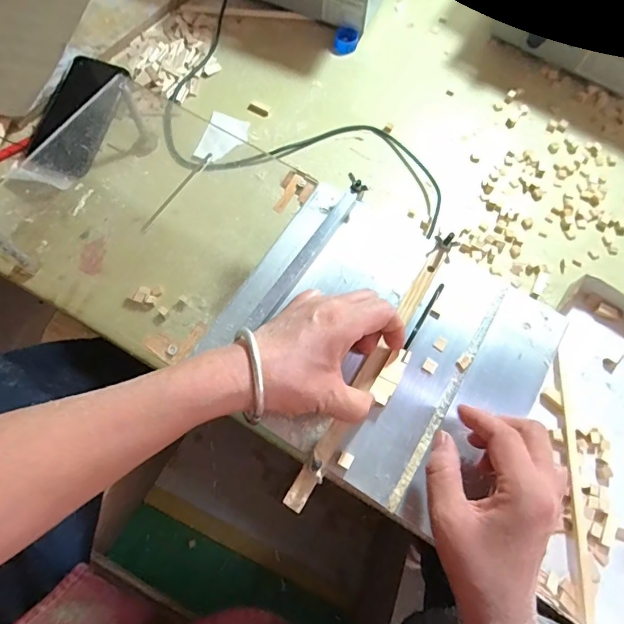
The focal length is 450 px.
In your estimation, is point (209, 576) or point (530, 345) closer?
point (530, 345)

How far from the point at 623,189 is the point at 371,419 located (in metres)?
0.465

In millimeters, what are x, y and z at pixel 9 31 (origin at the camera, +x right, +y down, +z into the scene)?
(-385, -357, 567)

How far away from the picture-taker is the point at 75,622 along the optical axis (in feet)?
1.165

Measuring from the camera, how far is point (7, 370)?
1.293ft

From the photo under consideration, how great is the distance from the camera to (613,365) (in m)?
0.474

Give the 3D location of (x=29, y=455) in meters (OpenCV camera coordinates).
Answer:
(-0.155, 0.079, 0.245)

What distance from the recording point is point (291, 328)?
1.031ft

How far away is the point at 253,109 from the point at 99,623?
1.871 feet

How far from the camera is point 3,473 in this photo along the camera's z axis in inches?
9.43

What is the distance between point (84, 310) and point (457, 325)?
379 mm

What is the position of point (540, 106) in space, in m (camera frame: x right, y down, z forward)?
(0.306, -0.275, 0.595)

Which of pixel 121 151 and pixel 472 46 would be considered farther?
pixel 472 46

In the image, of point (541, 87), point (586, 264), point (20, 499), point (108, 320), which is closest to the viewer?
point (20, 499)

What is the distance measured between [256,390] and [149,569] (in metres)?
0.471

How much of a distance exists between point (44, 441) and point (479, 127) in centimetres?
59.1

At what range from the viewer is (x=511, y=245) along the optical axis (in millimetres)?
525

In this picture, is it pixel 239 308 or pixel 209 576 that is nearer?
pixel 239 308

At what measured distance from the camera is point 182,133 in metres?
0.554

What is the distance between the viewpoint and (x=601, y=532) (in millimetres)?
412

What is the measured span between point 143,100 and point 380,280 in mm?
387

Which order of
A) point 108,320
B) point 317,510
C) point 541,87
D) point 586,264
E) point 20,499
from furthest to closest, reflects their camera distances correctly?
1. point 317,510
2. point 541,87
3. point 586,264
4. point 108,320
5. point 20,499

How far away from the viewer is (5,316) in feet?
3.704
